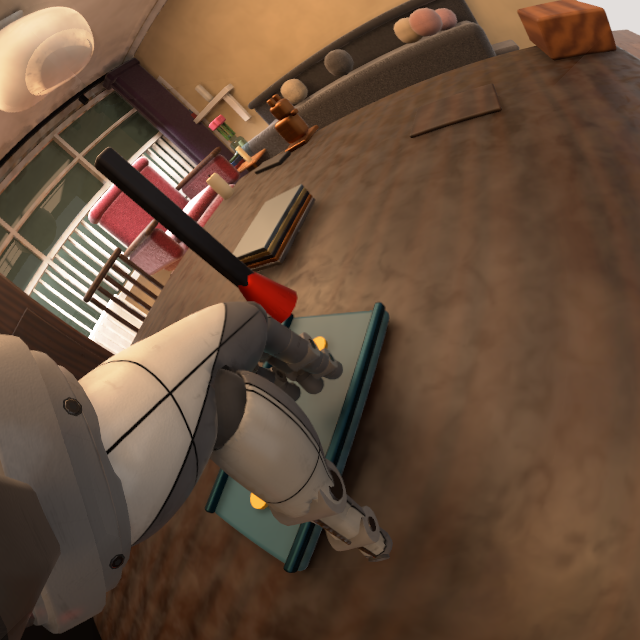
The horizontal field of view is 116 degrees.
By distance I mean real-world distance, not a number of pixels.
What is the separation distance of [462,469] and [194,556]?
0.275 meters

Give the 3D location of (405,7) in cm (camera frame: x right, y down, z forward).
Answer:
(74.5, -272.3, 171.0)

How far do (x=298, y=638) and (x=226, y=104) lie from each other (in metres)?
4.647

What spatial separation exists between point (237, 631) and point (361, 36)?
359.8 cm

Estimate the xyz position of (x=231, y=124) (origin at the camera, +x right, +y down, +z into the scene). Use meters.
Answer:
(-1.227, -2.710, 3.682)

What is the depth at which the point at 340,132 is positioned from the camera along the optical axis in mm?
691

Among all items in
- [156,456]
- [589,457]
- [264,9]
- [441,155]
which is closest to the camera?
[156,456]

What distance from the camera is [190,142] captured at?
11.788 feet

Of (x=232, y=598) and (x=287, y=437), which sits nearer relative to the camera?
(x=287, y=437)

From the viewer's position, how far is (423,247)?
0.956ft

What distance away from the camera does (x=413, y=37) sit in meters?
1.714

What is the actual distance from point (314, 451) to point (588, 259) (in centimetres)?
23.2

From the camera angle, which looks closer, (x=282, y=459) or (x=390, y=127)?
(x=282, y=459)

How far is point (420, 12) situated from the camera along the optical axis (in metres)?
1.407

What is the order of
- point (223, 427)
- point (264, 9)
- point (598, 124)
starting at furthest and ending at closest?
point (264, 9), point (598, 124), point (223, 427)

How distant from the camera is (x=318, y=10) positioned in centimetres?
205.1

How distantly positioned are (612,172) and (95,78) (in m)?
5.195

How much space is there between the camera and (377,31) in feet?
6.702

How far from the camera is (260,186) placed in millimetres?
830

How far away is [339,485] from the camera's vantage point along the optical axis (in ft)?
0.346

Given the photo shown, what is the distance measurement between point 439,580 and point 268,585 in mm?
136

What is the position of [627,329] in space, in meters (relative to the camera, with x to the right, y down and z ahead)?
(0.194, 0.006, 0.132)

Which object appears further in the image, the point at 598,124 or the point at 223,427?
the point at 598,124
